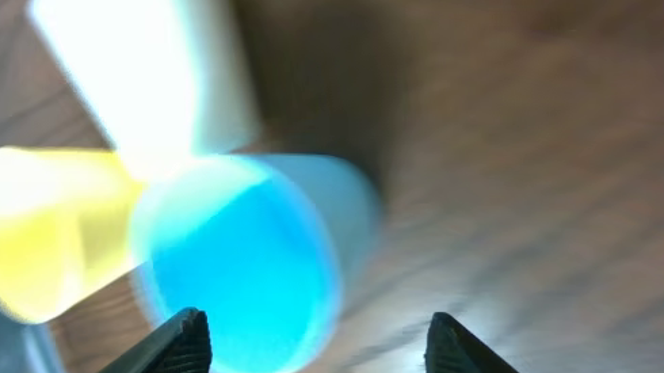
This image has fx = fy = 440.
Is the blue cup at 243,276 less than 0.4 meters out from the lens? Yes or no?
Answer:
yes
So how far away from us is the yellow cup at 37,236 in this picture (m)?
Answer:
0.196 meters
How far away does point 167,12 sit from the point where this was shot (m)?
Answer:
0.179 meters
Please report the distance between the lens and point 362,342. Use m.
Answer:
0.223 meters
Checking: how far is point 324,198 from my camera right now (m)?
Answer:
0.146 meters
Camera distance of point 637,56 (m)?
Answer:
0.157 meters
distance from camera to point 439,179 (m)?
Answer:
0.192 meters
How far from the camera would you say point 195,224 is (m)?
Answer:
0.170 meters
